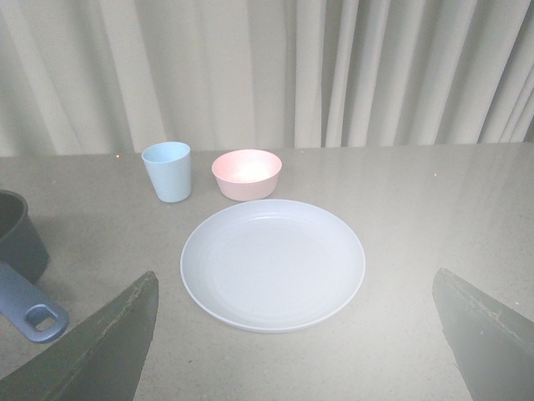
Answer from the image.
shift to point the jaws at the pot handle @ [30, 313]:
left: 201 millimetres, down: 141 millimetres
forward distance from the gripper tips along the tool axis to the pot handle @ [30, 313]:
110 millimetres
